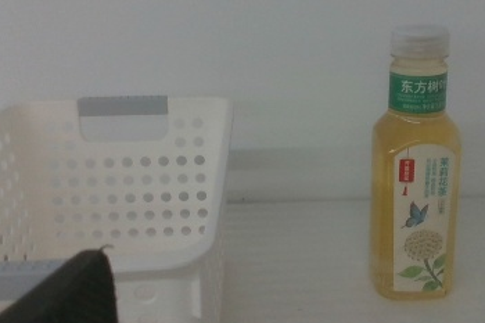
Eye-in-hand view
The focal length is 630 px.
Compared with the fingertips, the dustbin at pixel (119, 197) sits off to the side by fourteen centimetres to the left.
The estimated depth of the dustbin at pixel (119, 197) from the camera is fifty-three centimetres.
